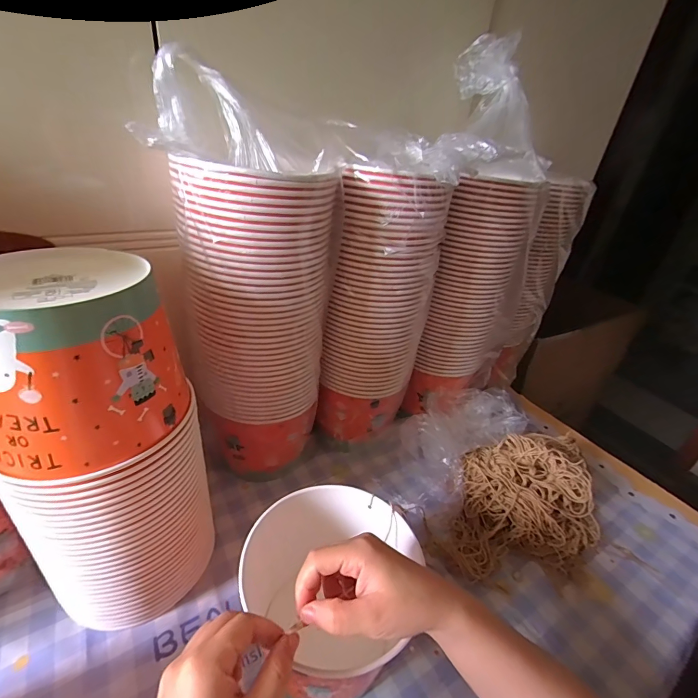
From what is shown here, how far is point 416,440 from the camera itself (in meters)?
0.614

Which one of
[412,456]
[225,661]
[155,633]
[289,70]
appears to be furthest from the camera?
[289,70]

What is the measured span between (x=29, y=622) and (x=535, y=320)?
84.6cm

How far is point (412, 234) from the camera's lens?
1.387 ft

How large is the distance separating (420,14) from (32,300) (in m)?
0.776

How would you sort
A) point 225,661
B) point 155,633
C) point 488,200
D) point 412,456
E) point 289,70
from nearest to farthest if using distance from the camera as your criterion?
point 225,661, point 155,633, point 488,200, point 412,456, point 289,70

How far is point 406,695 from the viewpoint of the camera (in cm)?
36.3

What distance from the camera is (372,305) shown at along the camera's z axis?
0.471 meters

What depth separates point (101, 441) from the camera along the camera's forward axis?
27.8 centimetres

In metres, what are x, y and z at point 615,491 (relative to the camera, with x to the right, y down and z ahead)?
(0.460, 0.246, 0.637)

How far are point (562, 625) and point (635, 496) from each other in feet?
1.045

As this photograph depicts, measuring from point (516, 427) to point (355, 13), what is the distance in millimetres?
820

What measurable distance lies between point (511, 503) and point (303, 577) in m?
0.354

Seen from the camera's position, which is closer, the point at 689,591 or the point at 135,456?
the point at 135,456

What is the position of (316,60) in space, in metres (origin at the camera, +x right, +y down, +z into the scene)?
(-0.066, -0.586, 0.749)

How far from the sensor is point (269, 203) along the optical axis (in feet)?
1.112

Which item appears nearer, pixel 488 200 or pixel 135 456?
pixel 135 456

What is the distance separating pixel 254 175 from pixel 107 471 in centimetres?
27.3

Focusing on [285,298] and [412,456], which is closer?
[285,298]

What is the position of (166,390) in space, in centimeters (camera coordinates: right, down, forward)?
(-15.6, 3.6, 31.6)

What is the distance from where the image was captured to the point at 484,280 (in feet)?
1.780

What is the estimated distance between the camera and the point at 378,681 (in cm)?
36.9

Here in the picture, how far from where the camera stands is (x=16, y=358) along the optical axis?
0.768 feet
